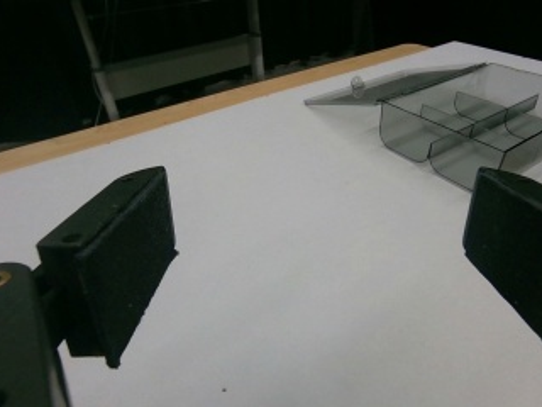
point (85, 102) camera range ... 1866 mm.
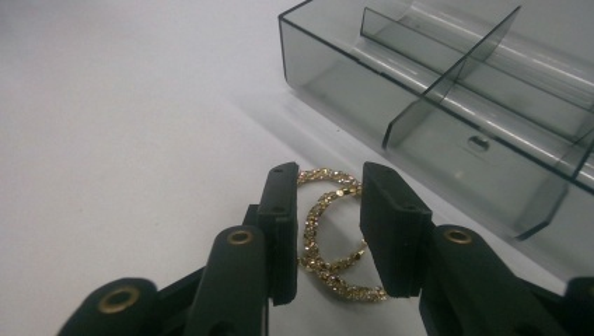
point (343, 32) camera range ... 165 mm.
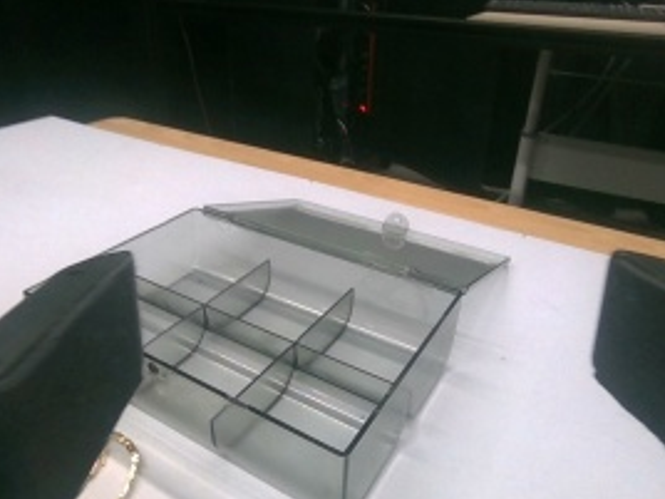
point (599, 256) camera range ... 416 mm.
